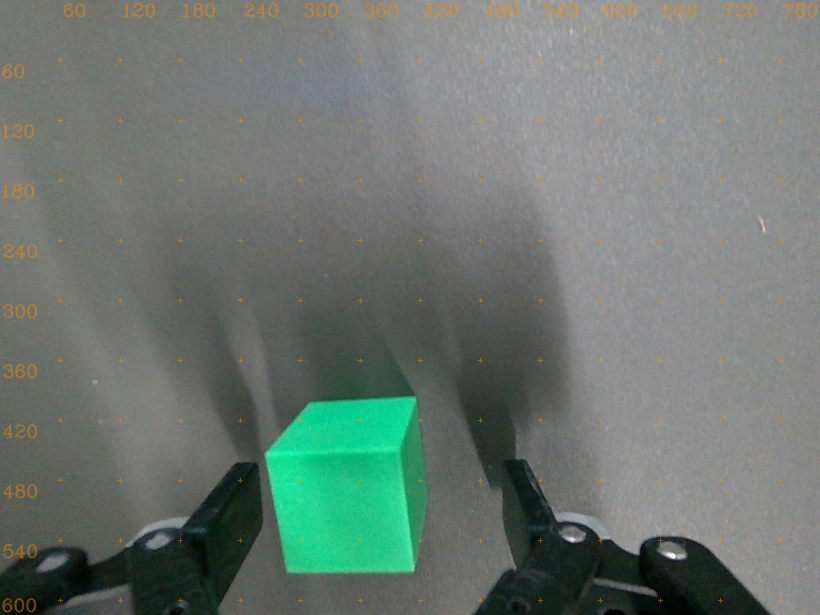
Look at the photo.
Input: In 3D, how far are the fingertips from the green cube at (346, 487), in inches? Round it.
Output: 2 inches
